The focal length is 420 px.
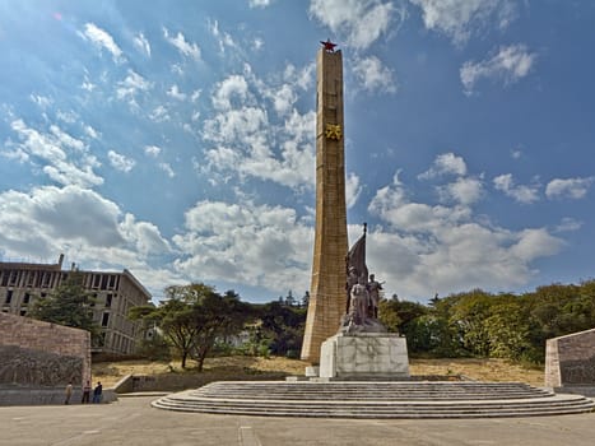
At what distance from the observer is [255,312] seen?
29.4 metres

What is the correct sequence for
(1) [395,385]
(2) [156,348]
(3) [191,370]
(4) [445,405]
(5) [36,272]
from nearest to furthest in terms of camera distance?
1. (4) [445,405]
2. (1) [395,385]
3. (3) [191,370]
4. (2) [156,348]
5. (5) [36,272]

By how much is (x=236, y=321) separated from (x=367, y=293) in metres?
16.8

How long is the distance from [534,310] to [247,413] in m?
25.6

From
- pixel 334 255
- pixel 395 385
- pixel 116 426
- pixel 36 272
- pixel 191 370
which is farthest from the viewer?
pixel 36 272

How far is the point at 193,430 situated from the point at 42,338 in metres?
11.6

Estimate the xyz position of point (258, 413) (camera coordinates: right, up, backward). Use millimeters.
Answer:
(-860, -4077, -8869)

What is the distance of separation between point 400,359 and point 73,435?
30.3 ft

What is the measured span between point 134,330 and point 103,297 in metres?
9.30

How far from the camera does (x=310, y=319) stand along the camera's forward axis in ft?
68.3

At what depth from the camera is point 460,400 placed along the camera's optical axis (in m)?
9.37

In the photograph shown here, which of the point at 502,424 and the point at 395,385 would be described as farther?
the point at 395,385

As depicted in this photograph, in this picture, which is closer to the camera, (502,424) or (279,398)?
(502,424)

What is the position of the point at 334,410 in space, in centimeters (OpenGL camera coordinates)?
(74, -385, -857)

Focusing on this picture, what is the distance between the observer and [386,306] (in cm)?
3360

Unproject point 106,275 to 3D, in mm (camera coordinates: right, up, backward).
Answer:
(-21650, -5994, -45845)

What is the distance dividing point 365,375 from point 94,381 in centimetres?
1718

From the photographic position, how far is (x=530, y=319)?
27981mm

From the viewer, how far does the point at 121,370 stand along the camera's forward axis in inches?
1013

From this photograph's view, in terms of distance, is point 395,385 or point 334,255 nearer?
point 395,385

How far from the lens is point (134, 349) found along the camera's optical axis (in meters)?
51.8

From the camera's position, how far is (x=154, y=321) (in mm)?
28114

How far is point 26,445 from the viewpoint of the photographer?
15.8 ft
